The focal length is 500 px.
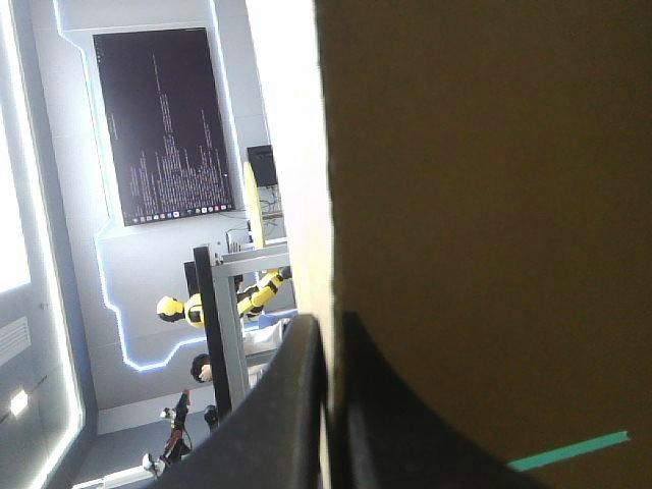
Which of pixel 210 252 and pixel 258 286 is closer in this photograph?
pixel 210 252

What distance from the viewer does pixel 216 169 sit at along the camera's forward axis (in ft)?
18.574

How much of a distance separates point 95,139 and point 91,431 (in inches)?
120.62

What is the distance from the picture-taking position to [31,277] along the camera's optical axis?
4766 millimetres

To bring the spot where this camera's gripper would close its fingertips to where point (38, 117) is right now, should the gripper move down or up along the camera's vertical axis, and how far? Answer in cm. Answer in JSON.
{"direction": "up", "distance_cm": 106.2}

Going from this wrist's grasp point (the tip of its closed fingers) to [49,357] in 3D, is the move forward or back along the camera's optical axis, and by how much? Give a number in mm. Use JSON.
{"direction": "forward", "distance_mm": 4752}

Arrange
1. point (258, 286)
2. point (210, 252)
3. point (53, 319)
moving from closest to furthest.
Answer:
1. point (210, 252)
2. point (258, 286)
3. point (53, 319)

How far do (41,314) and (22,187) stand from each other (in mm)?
1223

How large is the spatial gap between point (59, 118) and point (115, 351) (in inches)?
100.97

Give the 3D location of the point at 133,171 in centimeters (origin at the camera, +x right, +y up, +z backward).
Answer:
(-203.8, 51.3, -547.5)

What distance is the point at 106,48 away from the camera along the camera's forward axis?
5.400m

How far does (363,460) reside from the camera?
0.065 m

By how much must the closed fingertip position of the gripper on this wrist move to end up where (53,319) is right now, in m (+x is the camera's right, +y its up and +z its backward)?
(-2.657, -0.962, -4.907)

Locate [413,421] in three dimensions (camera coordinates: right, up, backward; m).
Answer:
(0.013, -0.029, -0.074)

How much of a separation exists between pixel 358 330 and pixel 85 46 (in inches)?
242.41

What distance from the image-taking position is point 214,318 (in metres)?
1.688

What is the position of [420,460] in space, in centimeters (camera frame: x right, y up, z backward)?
(1.2, -3.0, -6.3)

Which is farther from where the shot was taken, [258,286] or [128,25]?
[128,25]

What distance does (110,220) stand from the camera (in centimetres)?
547.7

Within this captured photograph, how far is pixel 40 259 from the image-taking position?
195.84 inches

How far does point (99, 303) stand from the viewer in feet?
17.922

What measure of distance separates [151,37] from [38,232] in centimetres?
235.9

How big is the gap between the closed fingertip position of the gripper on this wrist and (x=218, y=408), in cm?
168.9

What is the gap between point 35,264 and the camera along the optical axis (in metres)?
4.860

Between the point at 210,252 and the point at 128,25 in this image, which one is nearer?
the point at 210,252

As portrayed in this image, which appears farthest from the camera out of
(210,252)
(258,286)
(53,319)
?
(53,319)

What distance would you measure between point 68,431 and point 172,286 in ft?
5.519
